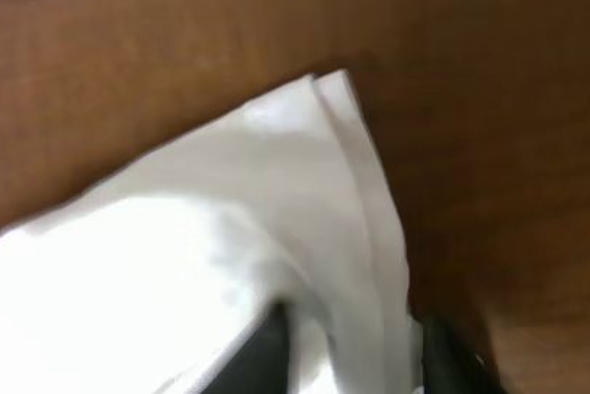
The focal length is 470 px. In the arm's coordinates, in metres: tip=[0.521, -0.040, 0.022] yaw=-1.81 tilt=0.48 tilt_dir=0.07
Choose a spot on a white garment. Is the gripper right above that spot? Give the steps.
White garment: at (87, 322)
Going straight down, the gripper lands at: (373, 303)
Gap right in the picture ≈ -0.077 m
Gap up in the picture ≈ -0.006 m
Picture right, in the arm's axes = (cos(yaw), sin(yaw)) = (cos(-1.81), sin(-1.81)) = (-0.237, -0.972)
Picture up, in the arm's axes = (-sin(yaw), cos(yaw)) = (0.972, -0.237)
Move = gap right × picture right + gap up × picture up = -0.077 × (-0.237, -0.972) + (-0.006) × (0.972, -0.237) = (0.012, 0.076) m
Goal = tip + move = (0.521, -0.040) + (0.012, 0.076) = (0.533, 0.036) m
Distance to move = √(0.012² + 0.076²) = 0.077 m
Lined up (within 0.02 m)? 0.077 ≥ 0.02, so no
